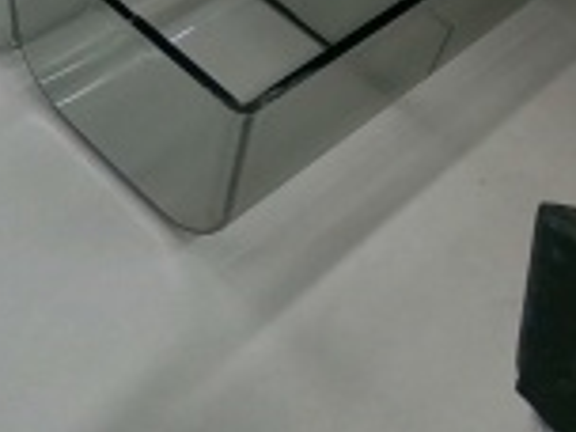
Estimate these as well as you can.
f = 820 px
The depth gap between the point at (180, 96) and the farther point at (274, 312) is 2.5 cm.
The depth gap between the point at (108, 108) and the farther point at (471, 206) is 2.6 cm.
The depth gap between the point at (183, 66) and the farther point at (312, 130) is 2.3 cm.
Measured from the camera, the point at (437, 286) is 16.0 cm away.
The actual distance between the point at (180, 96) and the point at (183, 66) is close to 0.6 cm.
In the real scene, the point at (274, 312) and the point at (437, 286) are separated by 3.2 cm, point to point.
